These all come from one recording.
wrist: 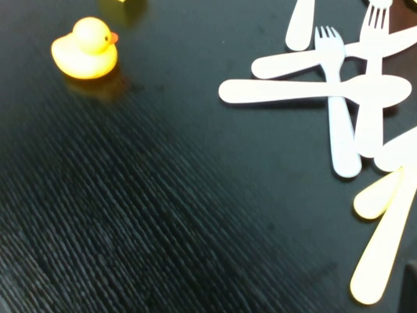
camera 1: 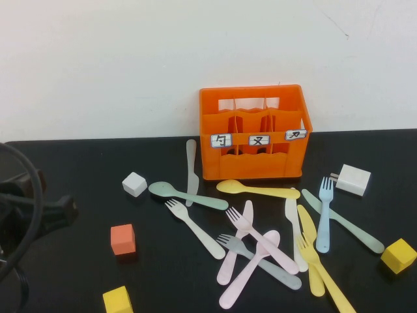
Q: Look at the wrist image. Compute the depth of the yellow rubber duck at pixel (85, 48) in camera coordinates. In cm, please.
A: About 37.9 centimetres
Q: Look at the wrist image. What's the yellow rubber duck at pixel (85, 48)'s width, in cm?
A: About 5.0 centimetres
